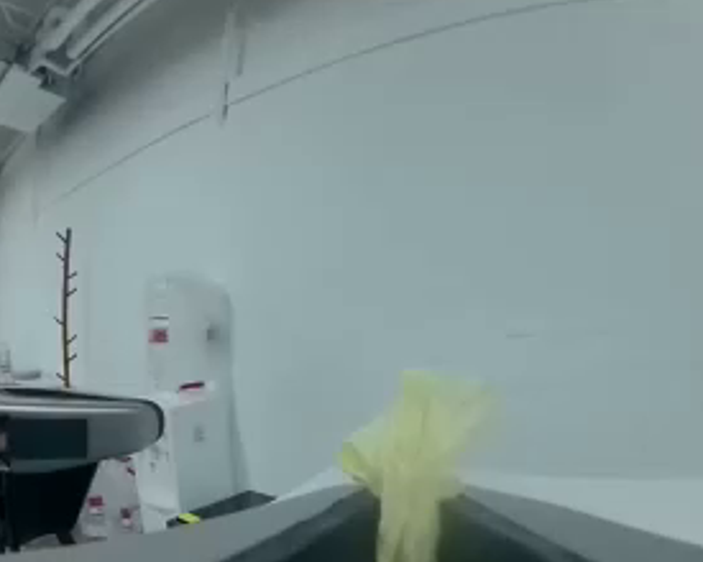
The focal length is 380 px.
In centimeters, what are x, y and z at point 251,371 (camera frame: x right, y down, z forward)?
(-38.9, 34.7, 147.8)

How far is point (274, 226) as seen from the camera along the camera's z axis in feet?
4.85

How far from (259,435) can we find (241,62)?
1644 mm

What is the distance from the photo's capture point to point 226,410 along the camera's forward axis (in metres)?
1.50

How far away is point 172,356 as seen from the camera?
4.616 ft

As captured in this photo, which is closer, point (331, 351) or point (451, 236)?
point (451, 236)

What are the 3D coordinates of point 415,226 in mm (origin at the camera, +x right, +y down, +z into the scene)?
(197, -174, 1190)

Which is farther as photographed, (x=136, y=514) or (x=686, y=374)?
(x=136, y=514)

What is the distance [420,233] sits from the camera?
118.0 centimetres

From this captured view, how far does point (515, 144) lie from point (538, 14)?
49.8 cm

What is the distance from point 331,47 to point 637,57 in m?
1.13

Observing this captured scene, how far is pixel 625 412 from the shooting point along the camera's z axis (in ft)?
2.72

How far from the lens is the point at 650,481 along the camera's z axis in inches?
23.11

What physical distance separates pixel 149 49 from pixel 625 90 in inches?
102.27

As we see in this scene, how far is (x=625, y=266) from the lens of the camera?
86.9 centimetres

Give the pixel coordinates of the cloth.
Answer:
(410, 504)

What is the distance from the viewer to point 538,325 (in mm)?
977

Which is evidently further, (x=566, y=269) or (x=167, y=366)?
(x=167, y=366)
